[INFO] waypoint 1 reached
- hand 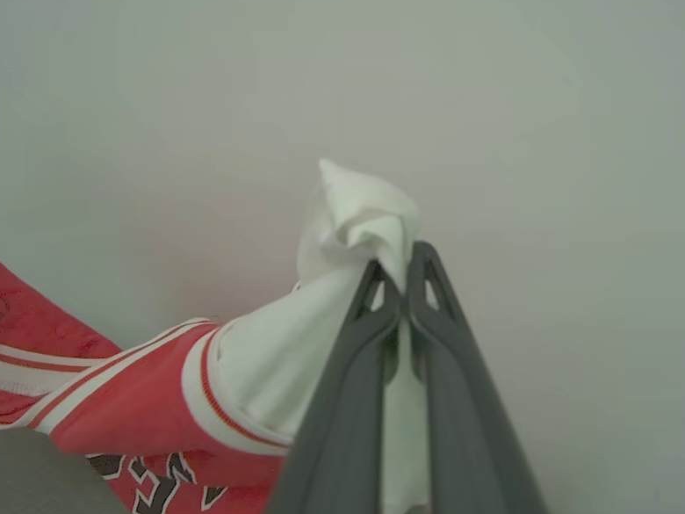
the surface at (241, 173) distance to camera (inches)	13
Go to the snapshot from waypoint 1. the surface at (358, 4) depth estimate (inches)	10
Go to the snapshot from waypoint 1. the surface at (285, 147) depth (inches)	12
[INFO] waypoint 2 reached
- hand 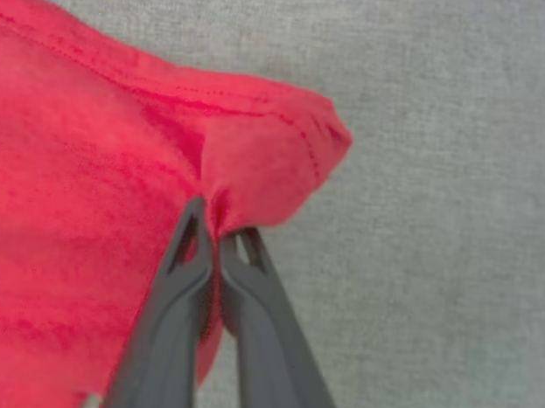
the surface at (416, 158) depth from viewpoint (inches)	7
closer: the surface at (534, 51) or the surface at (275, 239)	surface at (275, 239)
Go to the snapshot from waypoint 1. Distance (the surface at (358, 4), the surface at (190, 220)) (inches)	9
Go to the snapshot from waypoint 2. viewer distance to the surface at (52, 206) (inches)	6
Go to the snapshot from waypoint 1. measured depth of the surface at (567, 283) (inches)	11
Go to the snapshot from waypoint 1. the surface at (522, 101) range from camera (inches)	9
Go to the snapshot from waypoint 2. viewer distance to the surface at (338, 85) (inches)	7
